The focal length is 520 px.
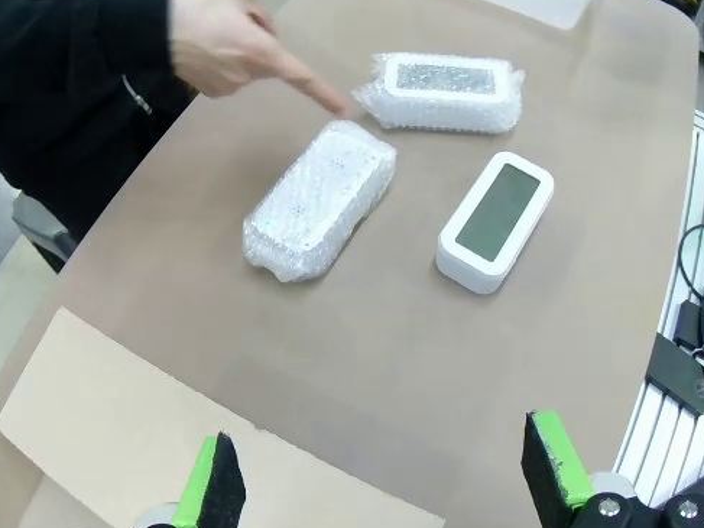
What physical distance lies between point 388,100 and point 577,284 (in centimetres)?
27.6

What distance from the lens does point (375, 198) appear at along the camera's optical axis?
1.727 ft

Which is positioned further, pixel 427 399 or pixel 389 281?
pixel 389 281

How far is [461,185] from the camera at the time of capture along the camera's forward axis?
0.55 m

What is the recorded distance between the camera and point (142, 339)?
48.9cm

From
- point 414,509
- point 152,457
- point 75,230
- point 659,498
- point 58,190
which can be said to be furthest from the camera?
point 75,230

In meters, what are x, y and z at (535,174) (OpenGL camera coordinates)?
(0.182, 0.090, -0.495)

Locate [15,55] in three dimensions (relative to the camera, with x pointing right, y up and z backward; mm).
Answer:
(-283, 179, -352)

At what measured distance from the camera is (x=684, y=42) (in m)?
0.65

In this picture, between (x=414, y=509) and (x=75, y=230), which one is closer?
(x=414, y=509)

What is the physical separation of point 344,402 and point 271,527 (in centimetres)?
15.8

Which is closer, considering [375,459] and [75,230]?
[375,459]

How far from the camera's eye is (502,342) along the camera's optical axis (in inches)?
18.51

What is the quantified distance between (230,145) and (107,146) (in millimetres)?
207

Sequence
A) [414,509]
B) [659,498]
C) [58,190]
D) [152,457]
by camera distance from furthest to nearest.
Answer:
[58,190], [659,498], [152,457], [414,509]

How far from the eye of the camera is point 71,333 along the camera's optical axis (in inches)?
14.83

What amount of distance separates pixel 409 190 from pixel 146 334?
1.013ft

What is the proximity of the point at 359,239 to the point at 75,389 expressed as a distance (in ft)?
0.99

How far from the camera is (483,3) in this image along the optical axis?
2.248ft

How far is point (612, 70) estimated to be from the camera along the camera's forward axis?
0.62m

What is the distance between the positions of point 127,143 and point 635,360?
688 millimetres

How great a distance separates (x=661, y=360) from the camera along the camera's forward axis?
582mm

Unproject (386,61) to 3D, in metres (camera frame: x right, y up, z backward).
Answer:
(0.039, 0.231, -0.565)
